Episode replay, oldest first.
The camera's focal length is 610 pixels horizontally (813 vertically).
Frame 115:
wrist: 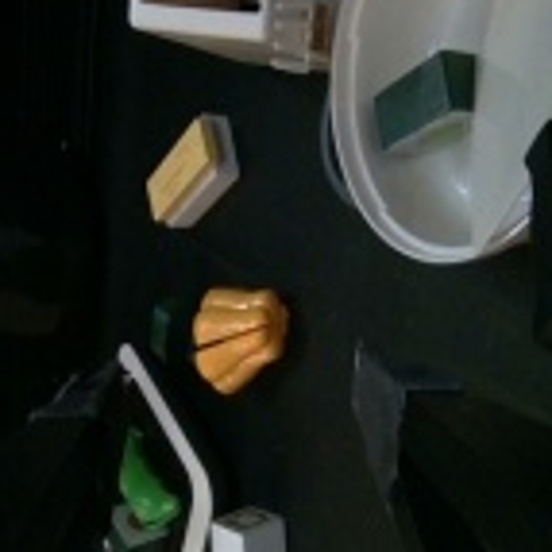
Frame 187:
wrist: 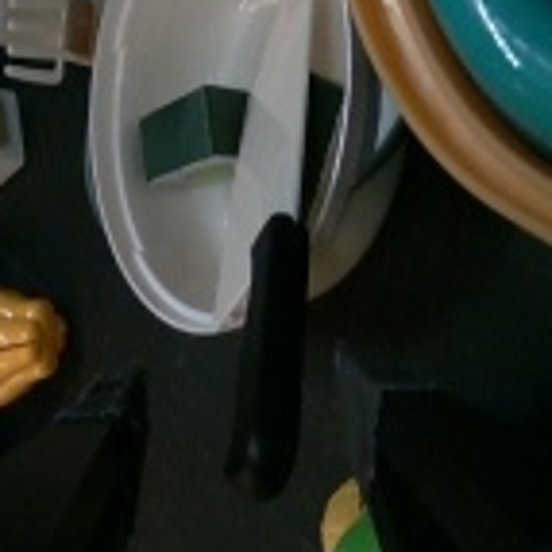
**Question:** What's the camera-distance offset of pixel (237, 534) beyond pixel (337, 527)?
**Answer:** 0.055 meters

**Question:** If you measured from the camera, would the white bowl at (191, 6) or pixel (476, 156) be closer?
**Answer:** Pixel (476, 156)

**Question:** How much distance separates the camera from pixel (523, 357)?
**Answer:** 0.189 meters

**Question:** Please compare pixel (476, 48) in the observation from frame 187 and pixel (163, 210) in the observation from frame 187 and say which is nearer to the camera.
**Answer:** Pixel (476, 48) in the observation from frame 187

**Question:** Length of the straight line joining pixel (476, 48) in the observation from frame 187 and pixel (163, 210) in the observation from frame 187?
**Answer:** 0.171 meters

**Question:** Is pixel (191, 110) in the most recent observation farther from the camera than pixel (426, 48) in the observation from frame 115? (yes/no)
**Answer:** No

